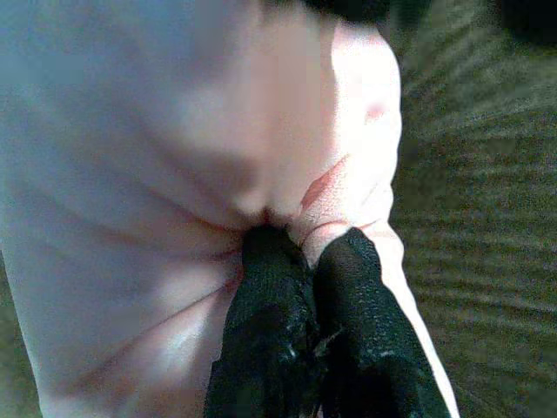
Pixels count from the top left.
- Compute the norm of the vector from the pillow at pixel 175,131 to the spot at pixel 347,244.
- 4.2 cm
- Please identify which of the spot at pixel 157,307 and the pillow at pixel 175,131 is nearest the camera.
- the pillow at pixel 175,131
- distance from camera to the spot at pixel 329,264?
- 7.3 cm
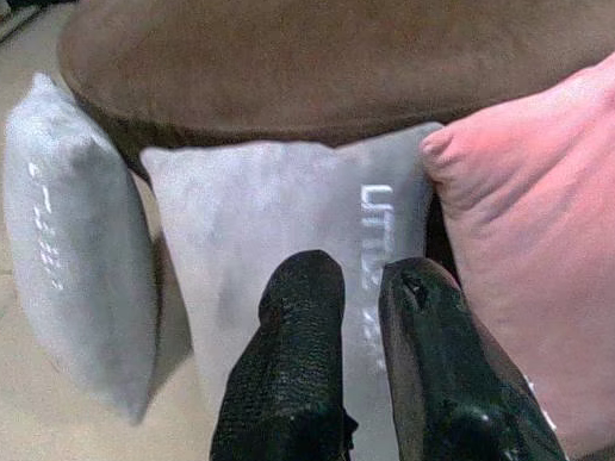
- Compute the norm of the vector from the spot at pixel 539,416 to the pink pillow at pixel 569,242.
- 32.7 cm
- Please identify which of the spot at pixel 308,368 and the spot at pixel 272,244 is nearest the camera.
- the spot at pixel 308,368
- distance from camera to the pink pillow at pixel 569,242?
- 34.5 cm
